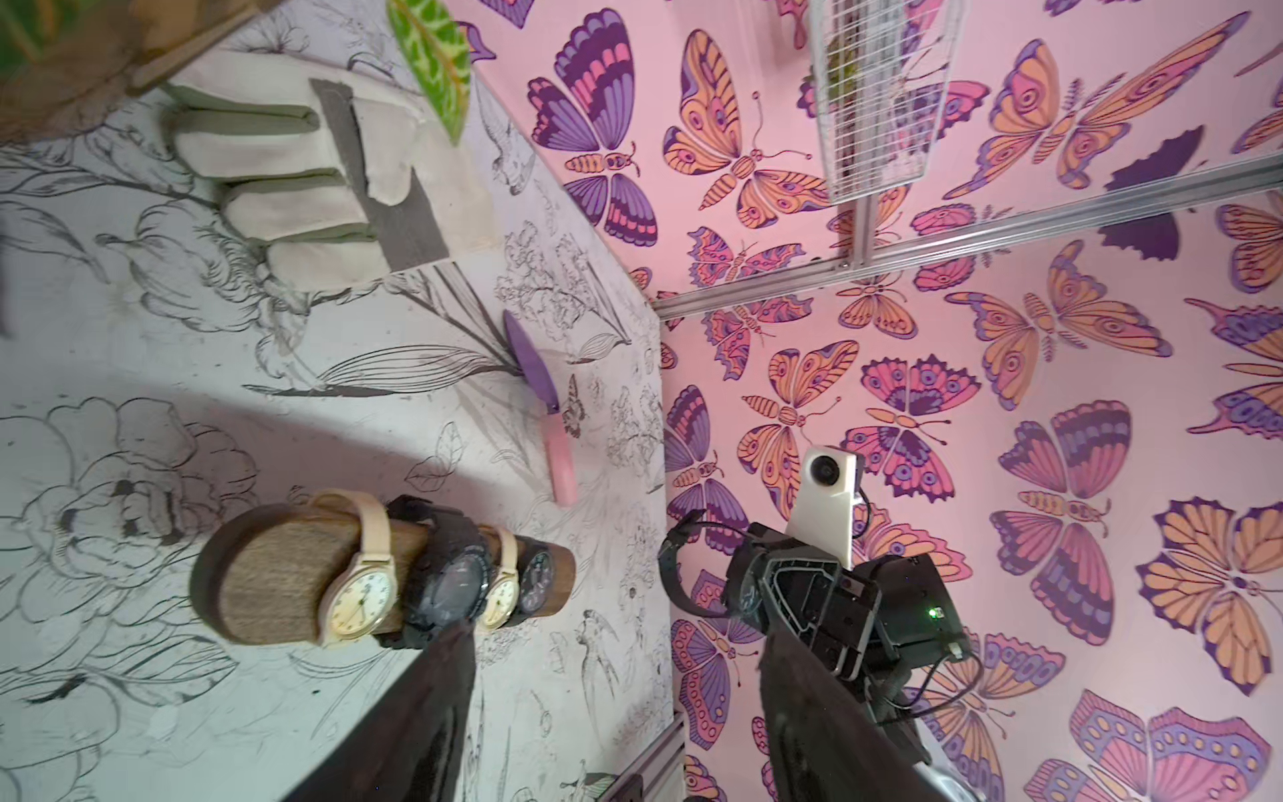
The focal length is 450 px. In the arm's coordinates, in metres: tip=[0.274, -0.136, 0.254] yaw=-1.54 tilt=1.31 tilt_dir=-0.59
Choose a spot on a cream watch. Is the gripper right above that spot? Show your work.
Cream watch: at (358, 599)
Going straight down, the gripper lands at: (91, 633)
Error right in the picture ≈ 0.051 m
Error up in the picture ≈ 0.012 m
Picture right, in the arm's axes = (cos(yaw), sin(yaw)) = (cos(-1.54), sin(-1.54)) = (0.031, -1.000)
Picture up, in the arm's axes = (-sin(yaw), cos(yaw)) = (1.000, 0.031)
Move = error right × picture right + error up × picture up = 0.051 × (0.031, -1.000) + 0.012 × (1.000, 0.031) = (0.014, -0.051) m
New position = tip + move = (0.274, -0.136) + (0.014, -0.051) = (0.288, -0.187) m
Distance to move = √(0.014² + (-0.051)²) = 0.053 m
Lined up (within 0.02 m)? 0.053 ≥ 0.02, so no
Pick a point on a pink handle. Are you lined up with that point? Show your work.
Pink handle: at (554, 432)
Going straight down, the gripper lands at: (91, 633)
Error right in the picture ≈ 0.295 m
Error up in the picture ≈ 0.178 m
Picture right, in the arm's axes = (cos(yaw), sin(yaw)) = (cos(-1.54), sin(-1.54)) = (0.031, -1.000)
Picture up, in the arm's axes = (-sin(yaw), cos(yaw)) = (1.000, 0.031)
Move = error right × picture right + error up × picture up = 0.295 × (0.031, -1.000) + 0.178 × (1.000, 0.031) = (0.187, -0.289) m
New position = tip + move = (0.274, -0.136) + (0.187, -0.289) = (0.461, -0.425) m
Distance to move = √(0.187² + (-0.289)²) = 0.344 m
Lined up (within 0.02 m)? 0.344 ≥ 0.02, so no
